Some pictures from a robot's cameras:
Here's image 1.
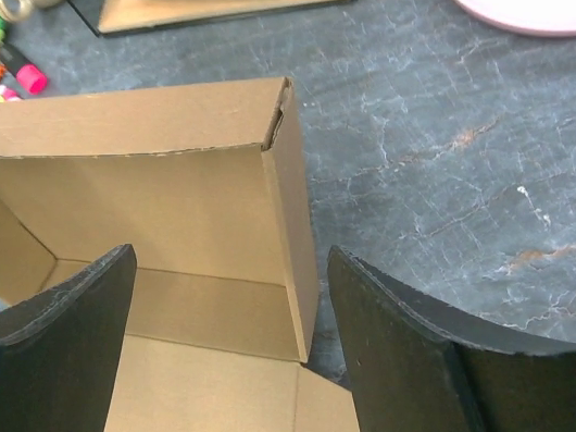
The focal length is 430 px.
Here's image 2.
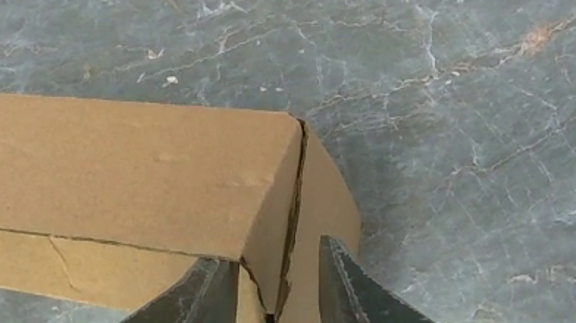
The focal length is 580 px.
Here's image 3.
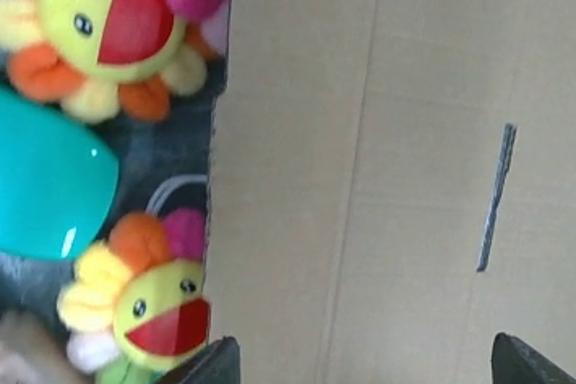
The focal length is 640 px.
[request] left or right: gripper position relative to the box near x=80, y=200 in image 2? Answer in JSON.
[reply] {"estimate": "right"}
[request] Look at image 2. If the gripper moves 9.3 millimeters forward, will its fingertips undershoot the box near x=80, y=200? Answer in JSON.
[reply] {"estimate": true}
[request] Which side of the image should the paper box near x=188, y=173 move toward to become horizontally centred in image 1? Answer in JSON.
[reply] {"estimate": "right"}
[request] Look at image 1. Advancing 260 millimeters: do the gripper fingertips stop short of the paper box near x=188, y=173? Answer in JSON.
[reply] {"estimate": false}
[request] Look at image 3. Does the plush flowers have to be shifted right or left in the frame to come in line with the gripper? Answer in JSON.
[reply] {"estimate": "right"}
